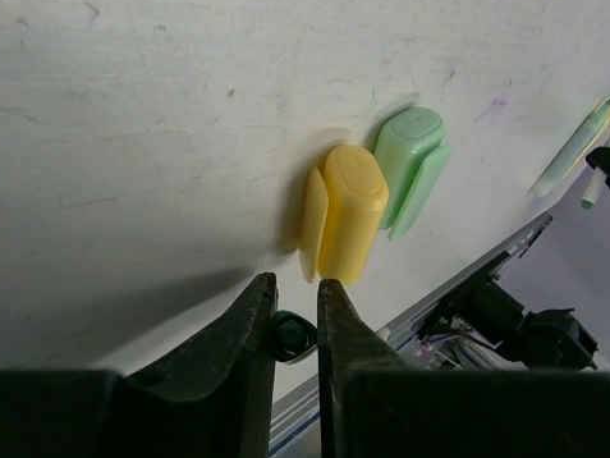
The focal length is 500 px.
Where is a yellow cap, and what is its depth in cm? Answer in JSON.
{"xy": [347, 213], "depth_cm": 13.1}
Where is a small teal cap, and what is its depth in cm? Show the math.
Position in the image: (292, 334)
Edges: (294, 314), (294, 362)
Apparent size = 362 - 314 = 48 px
Physical size ≈ 1.3 cm
Depth = focal length × physical size / apparent size = 500 × 1.3 / 48 = 13.5 cm
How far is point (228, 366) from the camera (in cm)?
8.2
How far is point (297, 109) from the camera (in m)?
0.114
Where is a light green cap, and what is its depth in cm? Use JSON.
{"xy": [408, 164], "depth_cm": 14.7}
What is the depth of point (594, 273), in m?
0.805
